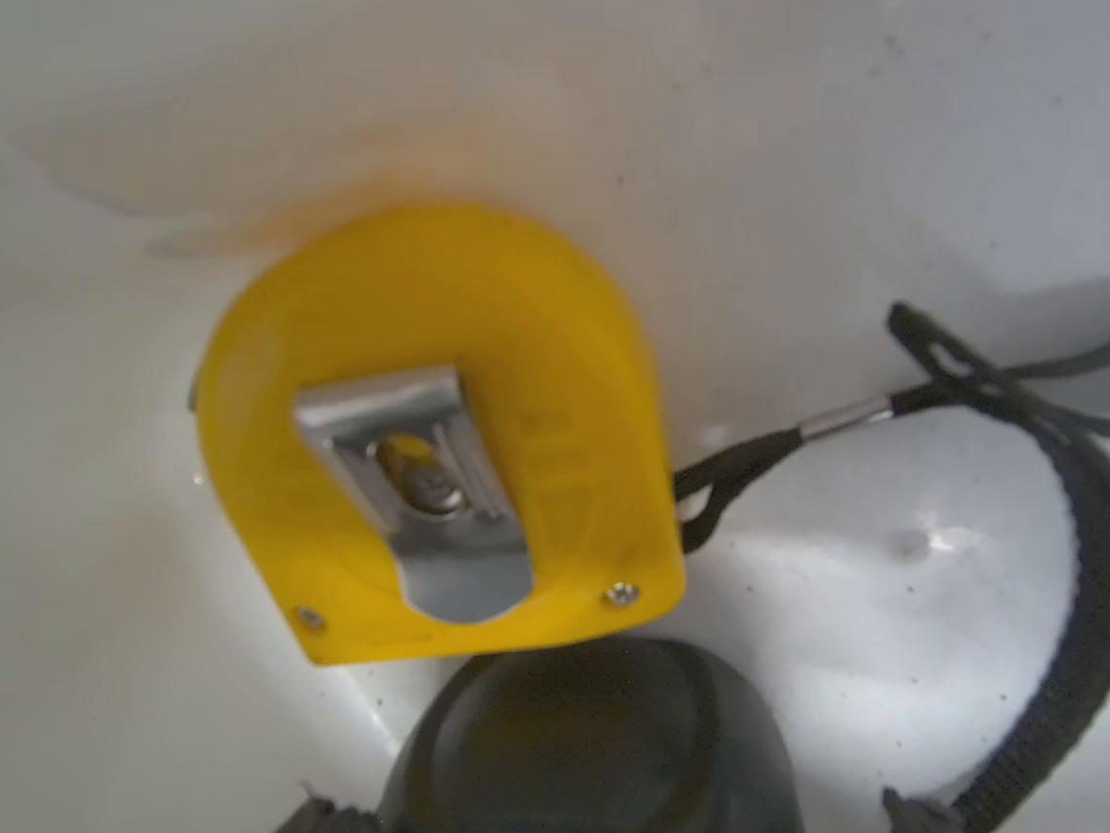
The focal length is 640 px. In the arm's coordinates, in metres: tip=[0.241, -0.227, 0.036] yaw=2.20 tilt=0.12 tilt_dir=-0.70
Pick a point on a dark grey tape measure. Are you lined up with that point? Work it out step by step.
Dark grey tape measure: at (589, 770)
Spot straight below the gripper: (596, 819)
Error right in the picture ≈ -0.001 m
Error up in the picture ≈ 0.012 m
Picture right, in the arm's axes = (cos(yaw), sin(yaw)) = (cos(2.20), sin(2.20)) = (-0.589, 0.808)
Picture up, in the arm's axes = (-sin(yaw), cos(yaw)) = (-0.808, -0.589)
Move = error right * picture right + error up * picture up = -0.001 * (-0.589, 0.808) + 0.012 * (-0.808, -0.589) = (-0.009, -0.008) m
Target = tip + move = (0.241, -0.227) + (-0.009, -0.008) = (0.232, -0.235) m
Distance to move = sqrt((-0.009)^2 + (-0.008)^2) = 0.012 m
Lined up (within 0.02 m)? 0.012 < 0.02, so yes
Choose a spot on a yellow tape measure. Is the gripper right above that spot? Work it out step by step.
Yellow tape measure: at (440, 431)
Spot straight below the gripper: (596, 819)
Error right in the picture ≈ -0.015 m
Error up in the picture ≈ 0.061 m
Picture right, in the arm's axes = (cos(yaw), sin(yaw)) = (cos(2.20), sin(2.20)) = (-0.589, 0.808)
Picture up, in the arm's axes = (-sin(yaw), cos(yaw)) = (-0.808, -0.589)
Move = error right * picture right + error up * picture up = -0.015 * (-0.589, 0.808) + 0.061 * (-0.808, -0.589) = (-0.040, -0.048) m
Target = tip + move = (0.241, -0.227) + (-0.040, -0.048) = (0.201, -0.275) m
Distance to move = sqrt((-0.040)^2 + (-0.048)^2) = 0.062 m
Lined up (within 0.02 m)? 0.062 >= 0.02, so no
